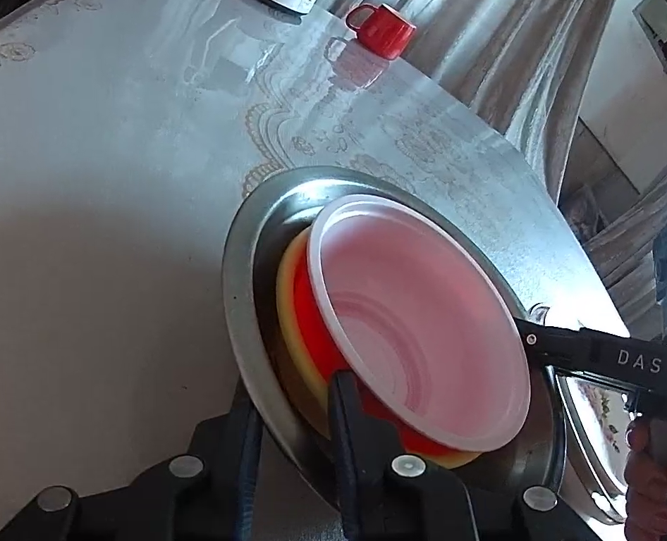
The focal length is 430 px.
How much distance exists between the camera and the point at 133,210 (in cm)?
18.3

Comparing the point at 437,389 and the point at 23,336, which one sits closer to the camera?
the point at 23,336

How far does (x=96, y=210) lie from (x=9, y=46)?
0.506 feet

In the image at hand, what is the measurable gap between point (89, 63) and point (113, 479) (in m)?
0.251

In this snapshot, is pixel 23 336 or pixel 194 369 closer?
pixel 23 336

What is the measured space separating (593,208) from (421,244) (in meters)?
2.886

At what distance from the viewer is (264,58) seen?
15.65 inches

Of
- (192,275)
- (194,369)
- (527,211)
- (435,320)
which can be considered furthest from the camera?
(527,211)

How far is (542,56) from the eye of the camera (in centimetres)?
164.6

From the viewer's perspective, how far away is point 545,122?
6.339 feet

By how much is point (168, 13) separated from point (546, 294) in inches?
20.20

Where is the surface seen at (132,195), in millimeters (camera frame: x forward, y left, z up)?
(188, 95, 36)

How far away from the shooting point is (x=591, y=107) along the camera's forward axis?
2.258 m

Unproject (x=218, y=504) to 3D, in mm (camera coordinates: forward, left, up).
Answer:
(69, 20, -43)

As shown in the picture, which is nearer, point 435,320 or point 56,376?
point 56,376

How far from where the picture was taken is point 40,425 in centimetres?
10.7

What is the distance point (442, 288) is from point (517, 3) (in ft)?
6.518

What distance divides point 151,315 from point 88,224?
0.166 feet

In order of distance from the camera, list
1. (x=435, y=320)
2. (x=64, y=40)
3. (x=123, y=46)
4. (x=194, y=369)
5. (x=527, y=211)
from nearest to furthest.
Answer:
(x=194, y=369) → (x=435, y=320) → (x=64, y=40) → (x=123, y=46) → (x=527, y=211)

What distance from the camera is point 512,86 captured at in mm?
1748

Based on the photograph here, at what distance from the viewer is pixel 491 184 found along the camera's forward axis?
1.993 ft

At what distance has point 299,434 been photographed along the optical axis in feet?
0.349

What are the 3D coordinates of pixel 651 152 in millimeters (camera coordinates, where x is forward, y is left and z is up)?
(2380, -2284, 818)
